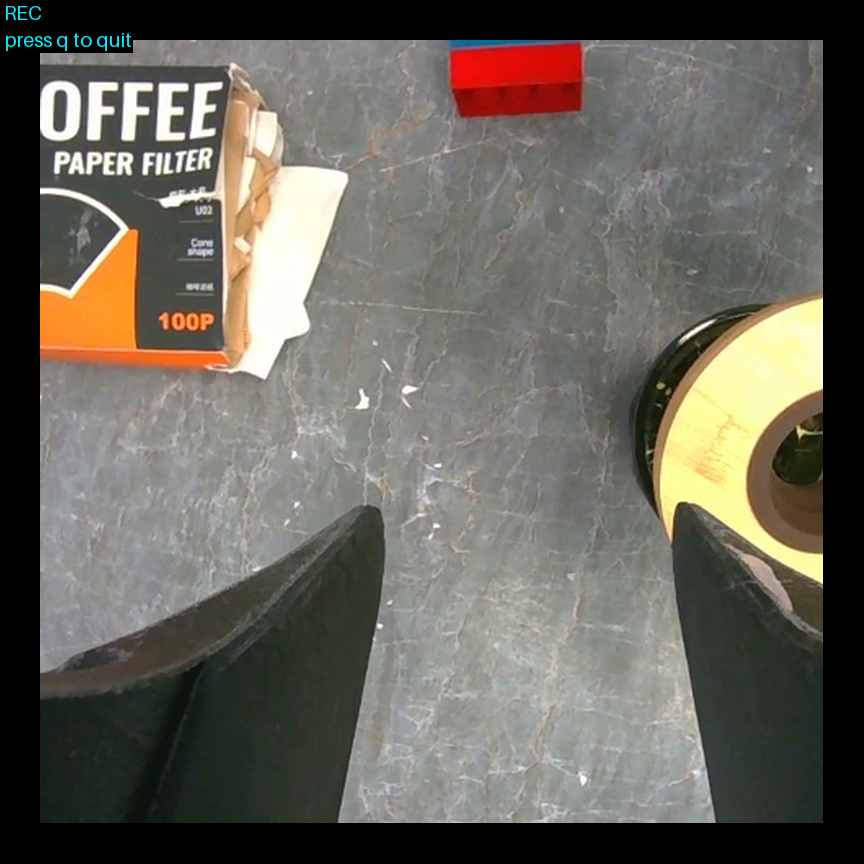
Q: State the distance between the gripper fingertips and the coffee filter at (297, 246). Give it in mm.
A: 274
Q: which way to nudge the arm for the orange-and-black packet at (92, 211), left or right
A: left
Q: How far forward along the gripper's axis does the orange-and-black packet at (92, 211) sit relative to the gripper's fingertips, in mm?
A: 203
